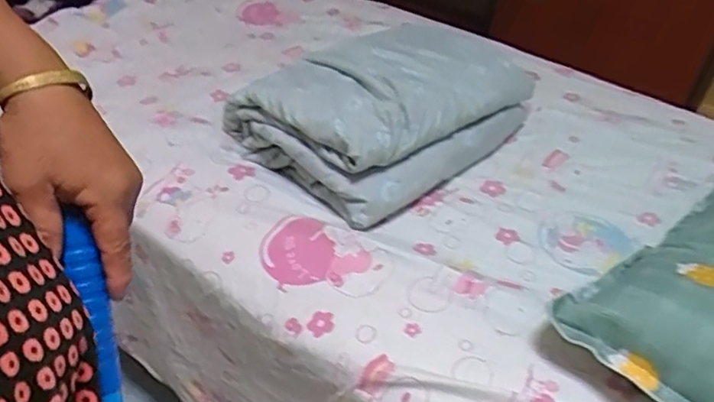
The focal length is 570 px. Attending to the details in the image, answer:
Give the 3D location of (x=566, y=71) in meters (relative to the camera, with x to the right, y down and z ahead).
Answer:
(0.420, -0.260, 1.143)

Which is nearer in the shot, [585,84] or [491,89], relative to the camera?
[491,89]

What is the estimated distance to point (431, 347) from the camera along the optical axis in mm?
679

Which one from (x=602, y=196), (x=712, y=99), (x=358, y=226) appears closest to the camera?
(x=358, y=226)

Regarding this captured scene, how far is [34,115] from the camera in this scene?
31.6 centimetres

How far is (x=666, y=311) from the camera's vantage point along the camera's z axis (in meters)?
0.58

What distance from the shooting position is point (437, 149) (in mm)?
893

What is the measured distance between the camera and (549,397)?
625mm

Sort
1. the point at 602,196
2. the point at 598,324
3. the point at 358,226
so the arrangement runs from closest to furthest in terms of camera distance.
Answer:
the point at 598,324
the point at 358,226
the point at 602,196

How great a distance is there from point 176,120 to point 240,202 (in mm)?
274

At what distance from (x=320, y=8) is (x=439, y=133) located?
60.0cm

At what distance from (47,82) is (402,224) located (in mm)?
588

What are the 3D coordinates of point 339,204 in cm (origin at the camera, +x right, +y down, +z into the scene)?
(-2.6, 0.5, 84.6)

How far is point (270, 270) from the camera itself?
0.78m

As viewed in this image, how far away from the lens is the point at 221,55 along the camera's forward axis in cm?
124.3

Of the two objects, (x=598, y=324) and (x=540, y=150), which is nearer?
(x=598, y=324)

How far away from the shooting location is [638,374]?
1.925 feet

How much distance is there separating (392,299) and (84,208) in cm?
46.7

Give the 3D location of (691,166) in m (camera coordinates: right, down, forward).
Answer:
(0.560, -0.058, 0.952)

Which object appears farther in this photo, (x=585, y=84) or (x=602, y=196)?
(x=585, y=84)

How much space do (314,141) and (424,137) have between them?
0.556 feet

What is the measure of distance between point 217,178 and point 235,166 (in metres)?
0.04

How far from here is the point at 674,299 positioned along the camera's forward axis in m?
0.58
